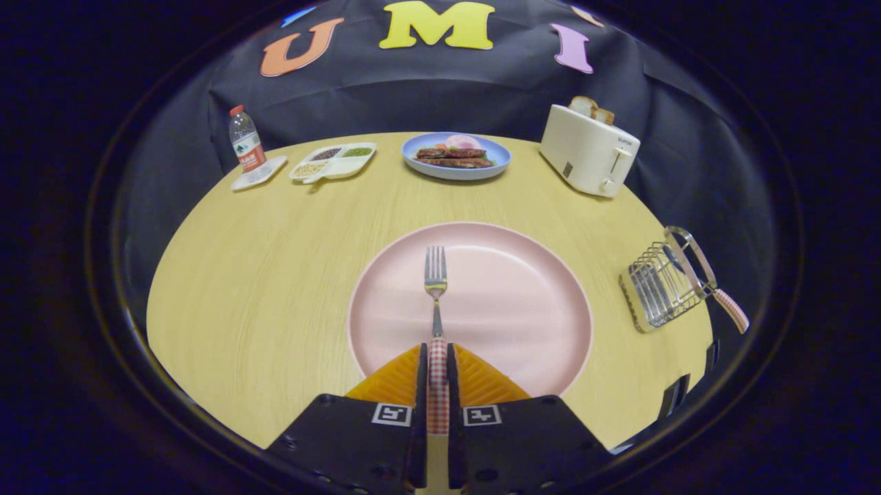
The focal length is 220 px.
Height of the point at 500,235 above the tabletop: 0.02 meters
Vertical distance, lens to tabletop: 0.18 meters
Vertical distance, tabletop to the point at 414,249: 0.02 meters
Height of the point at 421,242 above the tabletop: 0.02 meters
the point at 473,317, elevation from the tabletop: 0.00 meters
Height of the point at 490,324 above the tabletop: 0.00 meters
